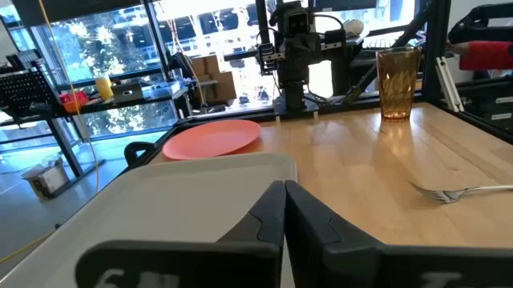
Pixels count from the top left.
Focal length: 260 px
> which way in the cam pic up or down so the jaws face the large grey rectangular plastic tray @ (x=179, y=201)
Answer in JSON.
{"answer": "down"}
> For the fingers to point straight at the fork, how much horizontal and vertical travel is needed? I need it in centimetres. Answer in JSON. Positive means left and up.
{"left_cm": -24.0, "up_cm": -12.5}
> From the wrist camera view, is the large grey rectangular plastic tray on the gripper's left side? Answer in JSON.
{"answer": true}
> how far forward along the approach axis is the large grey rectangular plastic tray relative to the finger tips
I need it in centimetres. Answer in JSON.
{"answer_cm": 28.4}
